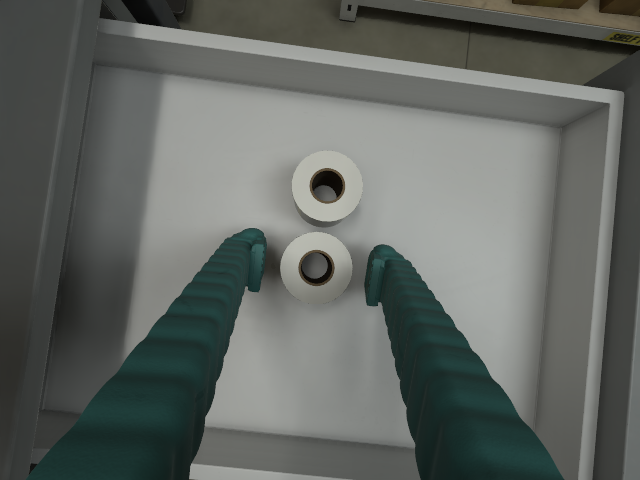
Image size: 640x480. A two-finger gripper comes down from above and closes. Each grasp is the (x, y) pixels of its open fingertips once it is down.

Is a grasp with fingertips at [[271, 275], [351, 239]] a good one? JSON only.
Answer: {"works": true}

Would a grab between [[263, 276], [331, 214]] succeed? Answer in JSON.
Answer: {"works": false, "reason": "blocked"}

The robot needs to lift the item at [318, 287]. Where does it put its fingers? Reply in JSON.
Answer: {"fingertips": [[280, 296], [350, 238]]}

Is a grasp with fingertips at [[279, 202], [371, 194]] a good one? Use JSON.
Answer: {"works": true}

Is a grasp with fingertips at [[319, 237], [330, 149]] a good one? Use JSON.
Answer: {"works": false, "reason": "blocked"}

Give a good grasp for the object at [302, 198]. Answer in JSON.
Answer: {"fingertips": [[282, 179], [368, 206]]}

